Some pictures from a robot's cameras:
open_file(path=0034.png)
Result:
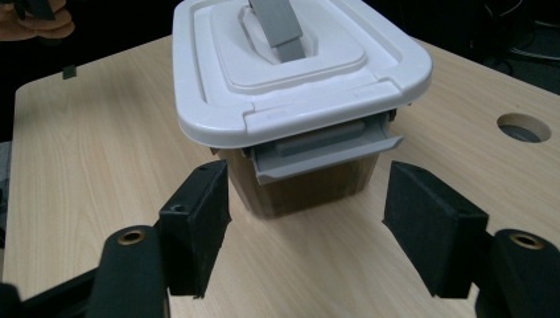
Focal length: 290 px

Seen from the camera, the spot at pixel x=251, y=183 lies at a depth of 21.8 centimeters.
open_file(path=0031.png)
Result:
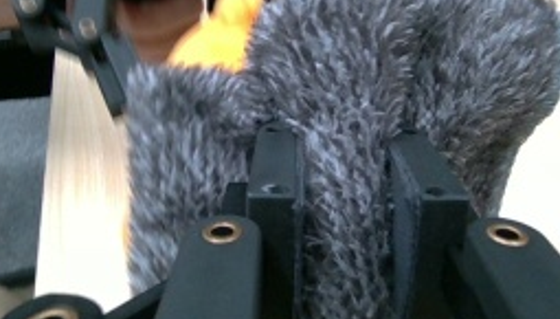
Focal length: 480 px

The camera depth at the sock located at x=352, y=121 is 8.7 centimeters.
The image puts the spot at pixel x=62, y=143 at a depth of 33.5 centimeters.
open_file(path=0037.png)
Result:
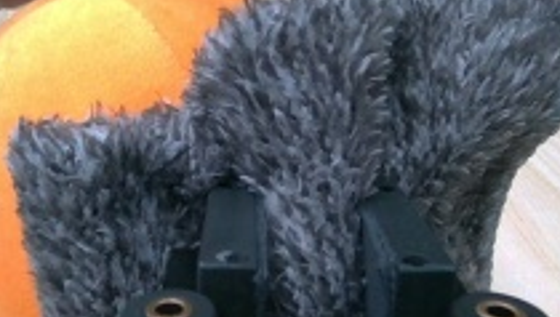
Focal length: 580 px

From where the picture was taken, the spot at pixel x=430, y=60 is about 9.0 centimeters away.
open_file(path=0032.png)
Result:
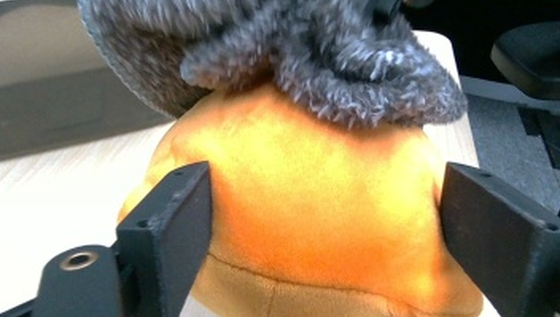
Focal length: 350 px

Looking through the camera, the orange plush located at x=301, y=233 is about 8.7 centimeters away.
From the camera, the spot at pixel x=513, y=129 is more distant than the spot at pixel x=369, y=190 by 110.8 centimeters.
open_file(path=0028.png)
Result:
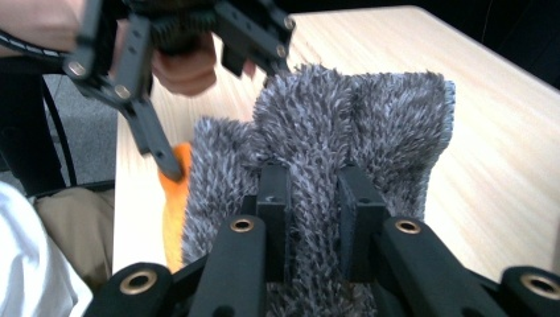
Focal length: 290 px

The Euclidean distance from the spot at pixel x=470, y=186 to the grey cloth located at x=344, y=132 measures 26.8 centimeters.
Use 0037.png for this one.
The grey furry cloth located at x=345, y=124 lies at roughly 8.8 centimeters from the camera.
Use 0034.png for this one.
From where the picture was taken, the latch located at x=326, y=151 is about 17.5 centimeters away.
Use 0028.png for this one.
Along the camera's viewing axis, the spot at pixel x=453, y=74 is 44.0 centimeters out.
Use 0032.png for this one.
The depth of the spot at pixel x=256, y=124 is 9.1 centimeters.
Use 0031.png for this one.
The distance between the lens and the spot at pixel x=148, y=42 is 23.9 centimeters.
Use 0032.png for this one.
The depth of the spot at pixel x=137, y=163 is 27.1 centimeters.
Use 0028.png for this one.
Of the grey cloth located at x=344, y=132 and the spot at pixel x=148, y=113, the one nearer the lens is the grey cloth located at x=344, y=132.
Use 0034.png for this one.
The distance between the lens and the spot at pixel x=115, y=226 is 28.0 centimeters.
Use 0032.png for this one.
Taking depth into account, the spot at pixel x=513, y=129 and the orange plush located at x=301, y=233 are 138.9 centimeters apart.
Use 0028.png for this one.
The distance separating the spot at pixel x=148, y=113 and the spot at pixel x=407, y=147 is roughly 11.6 centimeters.
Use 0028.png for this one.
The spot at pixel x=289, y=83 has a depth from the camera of 8.7 centimeters.
